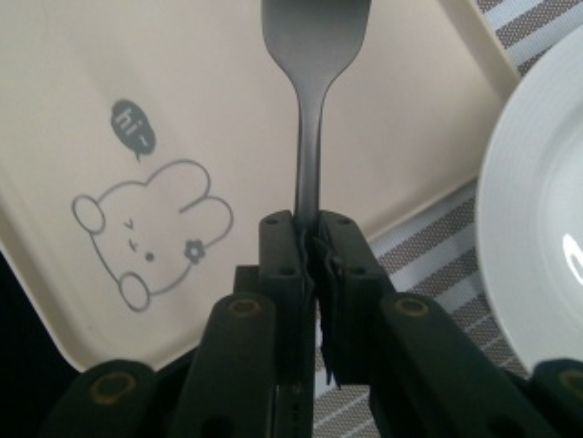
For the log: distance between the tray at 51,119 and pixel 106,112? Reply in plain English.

The distance is about 29mm.

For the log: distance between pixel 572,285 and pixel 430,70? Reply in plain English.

The distance is about 135mm.

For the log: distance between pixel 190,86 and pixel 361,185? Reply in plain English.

The distance is about 104mm.

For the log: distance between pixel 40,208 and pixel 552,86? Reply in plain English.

The distance is about 257mm.

